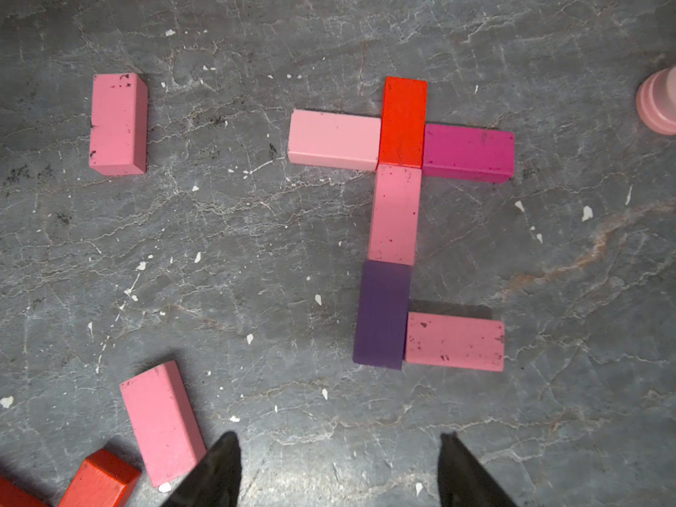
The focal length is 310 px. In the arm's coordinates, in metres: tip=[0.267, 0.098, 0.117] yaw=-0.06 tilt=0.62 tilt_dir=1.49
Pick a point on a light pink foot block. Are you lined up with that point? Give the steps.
Light pink foot block: pixel (157, 403)
Spot straight below the gripper: (343, 382)
Offset right in the picture ≈ -0.110 m
Offset up in the picture ≈ -0.010 m
Picture right, in the arm's axes = (cos(yaw), sin(yaw)) = (cos(-0.06), sin(-0.06)) = (0.998, -0.060)
Picture up, in the arm's axes = (-sin(yaw), cos(yaw)) = (0.060, 0.998)
Move = offset right × picture right + offset up × picture up = -0.110 × (0.998, -0.060) + (-0.010) × (0.060, 0.998) = (-0.110, -0.003) m
Goal = tip + move = (0.267, 0.098) + (-0.110, -0.003) = (0.157, 0.095) m
Length of the move = √((-0.110)² + (-0.003)²) = 0.110 m
Lined up (within 0.02 m)? 0.110 ≥ 0.02, so no
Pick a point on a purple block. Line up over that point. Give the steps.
Purple block: pixel (470, 154)
Spot straight below the gripper: (343, 382)
Offset right in the picture ≈ 0.082 m
Offset up in the picture ≈ 0.138 m
Picture right, in the arm's axes = (cos(yaw), sin(yaw)) = (cos(-0.06), sin(-0.06)) = (0.998, -0.060)
Picture up, in the arm's axes = (-sin(yaw), cos(yaw)) = (0.060, 0.998)
Move = offset right × picture right + offset up × picture up = 0.082 × (0.998, -0.060) + 0.138 × (0.060, 0.998) = (0.090, 0.133) m
Goal = tip + move = (0.267, 0.098) + (0.090, 0.133) = (0.357, 0.231) m
Length of the move = √(0.090² + 0.133²) = 0.161 m
Lined up before moving (within 0.02 m)? 0.161 ≥ 0.02, so no
